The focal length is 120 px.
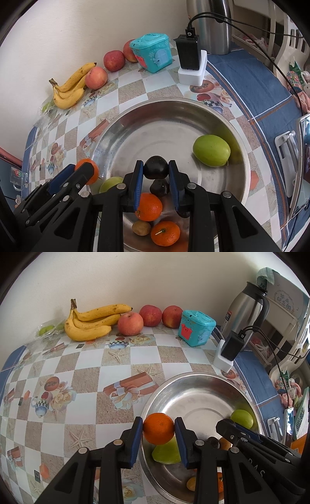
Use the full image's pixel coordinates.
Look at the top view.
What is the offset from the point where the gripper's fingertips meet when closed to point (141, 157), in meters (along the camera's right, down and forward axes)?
(-0.020, 0.002, 0.055)

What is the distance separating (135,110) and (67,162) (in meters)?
0.221

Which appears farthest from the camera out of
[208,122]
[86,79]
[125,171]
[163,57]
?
[86,79]

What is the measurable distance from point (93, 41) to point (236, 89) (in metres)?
0.458

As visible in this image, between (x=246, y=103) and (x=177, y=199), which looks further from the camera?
(x=246, y=103)

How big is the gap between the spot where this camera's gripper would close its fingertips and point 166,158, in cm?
4.6

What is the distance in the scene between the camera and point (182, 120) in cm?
18.3

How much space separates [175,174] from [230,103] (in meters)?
0.168

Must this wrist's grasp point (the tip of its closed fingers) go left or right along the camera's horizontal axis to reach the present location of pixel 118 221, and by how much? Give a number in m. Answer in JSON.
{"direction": "left", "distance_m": 0.020}

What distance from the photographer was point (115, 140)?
0.196 m

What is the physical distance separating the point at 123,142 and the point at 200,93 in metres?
0.167

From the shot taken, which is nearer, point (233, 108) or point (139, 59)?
point (233, 108)

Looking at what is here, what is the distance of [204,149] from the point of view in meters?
0.132

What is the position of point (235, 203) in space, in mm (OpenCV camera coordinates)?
(53, 45, 53)

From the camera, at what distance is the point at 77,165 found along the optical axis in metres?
0.136

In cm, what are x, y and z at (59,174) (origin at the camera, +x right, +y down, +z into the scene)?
(-12.2, 5.3, 10.9)

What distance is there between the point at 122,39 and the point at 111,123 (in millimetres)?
337

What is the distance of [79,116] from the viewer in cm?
28.2

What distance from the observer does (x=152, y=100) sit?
0.185 m

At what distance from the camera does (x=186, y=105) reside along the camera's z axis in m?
0.168

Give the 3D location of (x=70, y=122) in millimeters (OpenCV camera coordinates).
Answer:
(-247, -33, 287)

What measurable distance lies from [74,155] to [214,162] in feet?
0.921

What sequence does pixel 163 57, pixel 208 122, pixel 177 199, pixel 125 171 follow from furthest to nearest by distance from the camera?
1. pixel 163 57
2. pixel 125 171
3. pixel 208 122
4. pixel 177 199

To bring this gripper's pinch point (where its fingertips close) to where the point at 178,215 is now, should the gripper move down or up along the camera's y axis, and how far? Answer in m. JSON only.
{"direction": "down", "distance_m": 0.075}

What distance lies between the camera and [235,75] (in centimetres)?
19.9

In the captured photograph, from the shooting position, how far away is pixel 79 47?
28.4 cm

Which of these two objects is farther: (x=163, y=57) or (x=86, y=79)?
(x=86, y=79)
